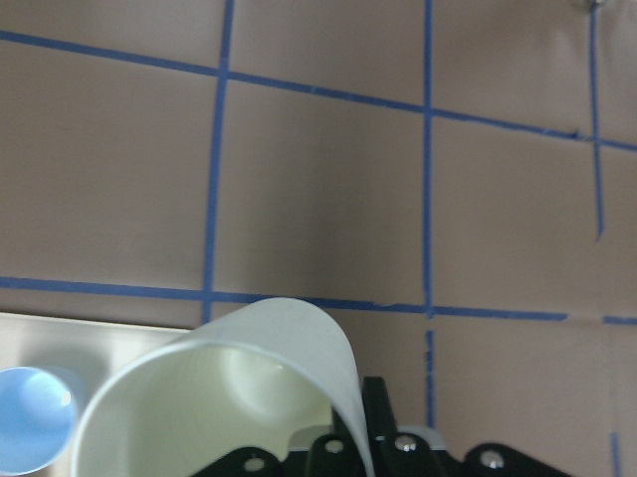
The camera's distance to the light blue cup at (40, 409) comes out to 0.378 meters.
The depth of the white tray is 0.402 meters.
